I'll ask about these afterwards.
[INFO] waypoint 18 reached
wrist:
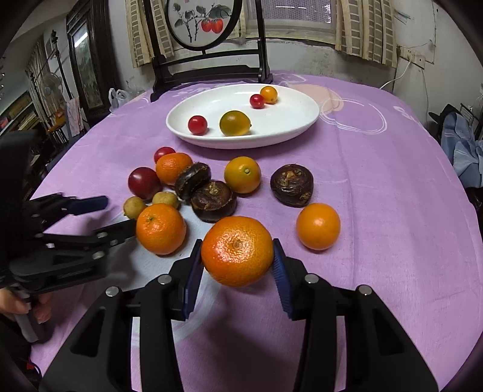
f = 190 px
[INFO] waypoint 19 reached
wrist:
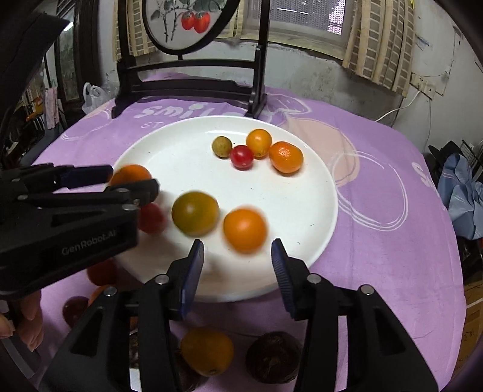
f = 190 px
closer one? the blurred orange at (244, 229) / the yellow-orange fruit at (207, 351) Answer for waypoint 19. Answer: That would be the yellow-orange fruit.
